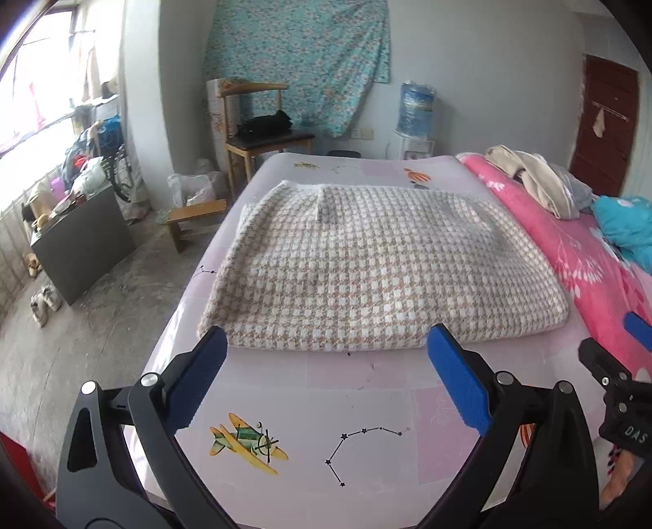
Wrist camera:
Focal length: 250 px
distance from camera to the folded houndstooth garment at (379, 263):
0.28 metres
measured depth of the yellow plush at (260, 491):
not found
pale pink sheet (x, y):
(366, 411)
